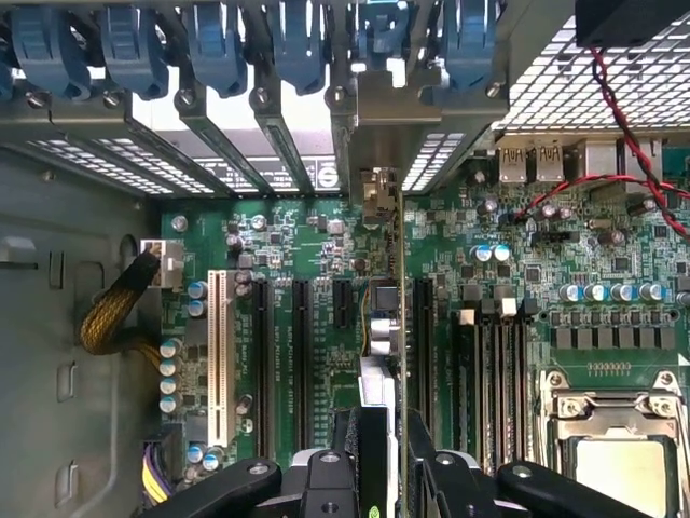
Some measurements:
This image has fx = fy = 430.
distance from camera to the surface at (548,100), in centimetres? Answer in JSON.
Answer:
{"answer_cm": 15.4}
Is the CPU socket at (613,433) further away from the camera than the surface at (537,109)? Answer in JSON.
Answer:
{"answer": true}
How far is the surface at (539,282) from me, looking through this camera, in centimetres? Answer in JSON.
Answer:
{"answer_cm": 21.8}
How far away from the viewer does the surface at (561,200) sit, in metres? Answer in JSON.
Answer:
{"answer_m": 0.218}
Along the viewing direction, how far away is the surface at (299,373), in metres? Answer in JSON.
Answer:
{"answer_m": 0.216}
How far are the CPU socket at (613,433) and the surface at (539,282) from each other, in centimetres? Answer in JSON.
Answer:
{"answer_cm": 8.2}
